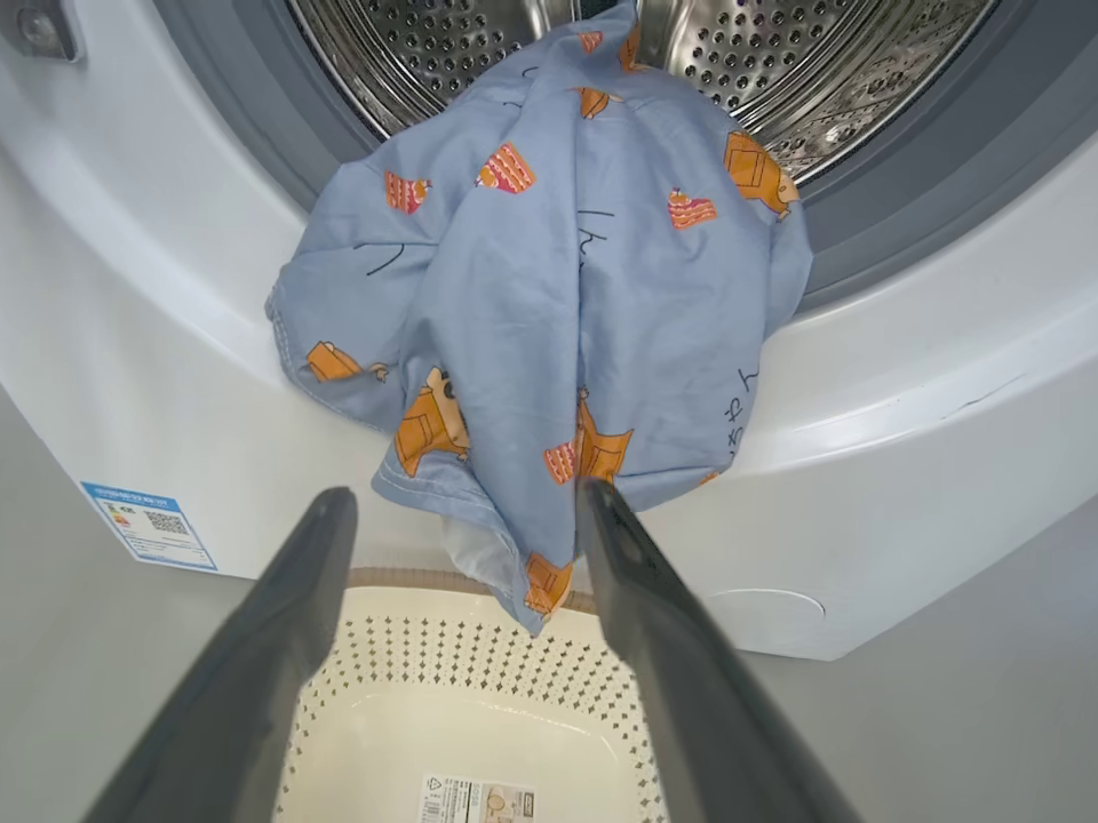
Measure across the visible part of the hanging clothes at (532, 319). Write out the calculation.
Physical size: about 20.4 cm
Opposite edges: (393, 440), (747, 134)
Size in the image = sqrt((747 - 393)^2 + (440 - 134)^2) = 468 px
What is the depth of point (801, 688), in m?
0.440
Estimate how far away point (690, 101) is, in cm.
25.4
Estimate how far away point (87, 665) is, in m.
0.414
